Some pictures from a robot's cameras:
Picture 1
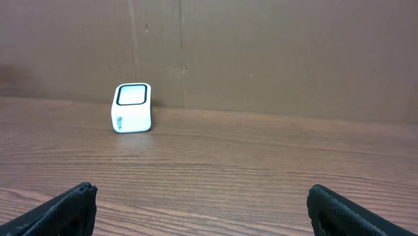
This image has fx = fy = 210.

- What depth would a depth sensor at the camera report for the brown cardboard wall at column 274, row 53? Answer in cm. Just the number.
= 55.3
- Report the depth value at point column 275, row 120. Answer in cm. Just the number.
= 58.7
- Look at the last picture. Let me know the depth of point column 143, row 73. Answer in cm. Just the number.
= 64.0
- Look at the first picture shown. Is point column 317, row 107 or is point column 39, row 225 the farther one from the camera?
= point column 317, row 107
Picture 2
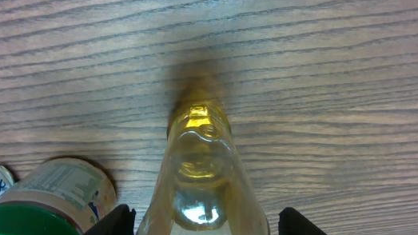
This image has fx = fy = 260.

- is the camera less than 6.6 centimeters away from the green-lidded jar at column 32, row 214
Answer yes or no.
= no
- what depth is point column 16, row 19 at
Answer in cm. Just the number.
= 16.7
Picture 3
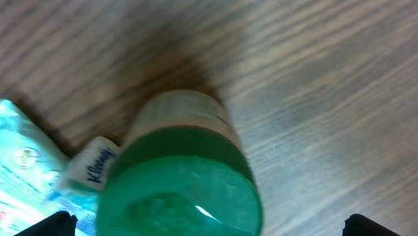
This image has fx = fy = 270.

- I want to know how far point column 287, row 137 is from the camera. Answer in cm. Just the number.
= 18.8
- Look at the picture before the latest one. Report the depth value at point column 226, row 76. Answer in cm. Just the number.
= 18.4
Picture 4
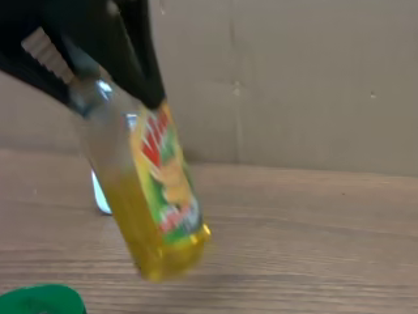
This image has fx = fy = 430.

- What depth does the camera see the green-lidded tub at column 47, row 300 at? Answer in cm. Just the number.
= 27.2
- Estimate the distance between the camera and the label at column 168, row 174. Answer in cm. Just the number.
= 26.0
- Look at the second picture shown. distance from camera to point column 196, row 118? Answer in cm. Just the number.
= 17.8
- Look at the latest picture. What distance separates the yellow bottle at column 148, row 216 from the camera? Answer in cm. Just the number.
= 25.9
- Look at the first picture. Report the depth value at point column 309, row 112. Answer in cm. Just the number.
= 60.2
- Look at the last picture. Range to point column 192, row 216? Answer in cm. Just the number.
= 27.5
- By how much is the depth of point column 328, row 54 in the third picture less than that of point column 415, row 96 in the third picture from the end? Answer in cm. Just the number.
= 2.7
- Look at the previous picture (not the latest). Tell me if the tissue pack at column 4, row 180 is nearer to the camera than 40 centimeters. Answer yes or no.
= yes
